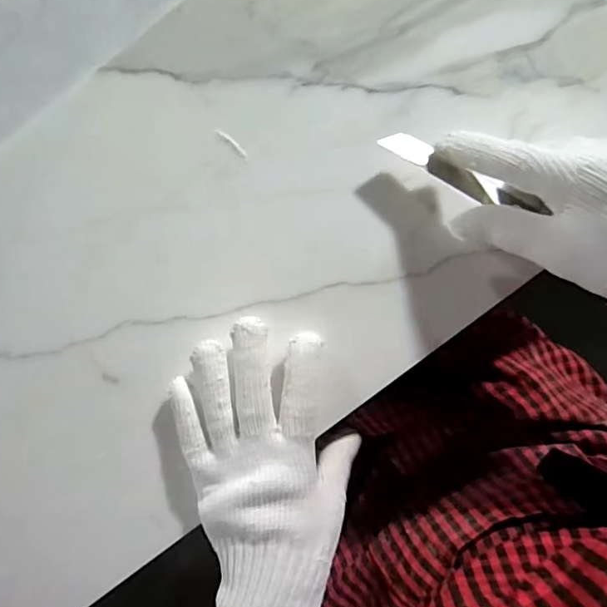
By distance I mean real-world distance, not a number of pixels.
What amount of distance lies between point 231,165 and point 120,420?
199 millimetres

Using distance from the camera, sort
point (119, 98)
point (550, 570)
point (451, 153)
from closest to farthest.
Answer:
point (550, 570) < point (451, 153) < point (119, 98)

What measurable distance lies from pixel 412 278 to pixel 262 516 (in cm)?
17.9

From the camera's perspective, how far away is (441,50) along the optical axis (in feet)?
1.06

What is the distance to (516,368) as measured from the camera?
40.9 centimetres

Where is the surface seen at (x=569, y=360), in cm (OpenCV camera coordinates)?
(23.0, 4.6, 44.7)

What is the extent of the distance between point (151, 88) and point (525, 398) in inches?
14.54

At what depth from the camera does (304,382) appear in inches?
12.43

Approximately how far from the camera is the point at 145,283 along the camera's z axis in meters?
0.34

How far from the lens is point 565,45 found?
322 millimetres

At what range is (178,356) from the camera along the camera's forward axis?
13.31 inches

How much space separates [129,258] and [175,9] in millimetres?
185

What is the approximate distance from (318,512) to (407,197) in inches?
8.37

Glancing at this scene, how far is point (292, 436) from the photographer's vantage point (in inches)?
12.31

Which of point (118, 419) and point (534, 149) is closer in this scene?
point (534, 149)

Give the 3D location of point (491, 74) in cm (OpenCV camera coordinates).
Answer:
(12.7, -15.8, 32.4)

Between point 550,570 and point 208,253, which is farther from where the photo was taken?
point 208,253

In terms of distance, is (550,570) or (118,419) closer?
(550,570)

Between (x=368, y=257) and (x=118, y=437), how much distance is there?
21.9cm

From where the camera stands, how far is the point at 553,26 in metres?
0.32

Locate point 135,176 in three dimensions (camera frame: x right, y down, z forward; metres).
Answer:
(-0.122, -0.092, 0.331)

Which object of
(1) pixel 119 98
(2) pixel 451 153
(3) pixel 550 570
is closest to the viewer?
(3) pixel 550 570

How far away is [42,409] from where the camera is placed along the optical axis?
0.35m
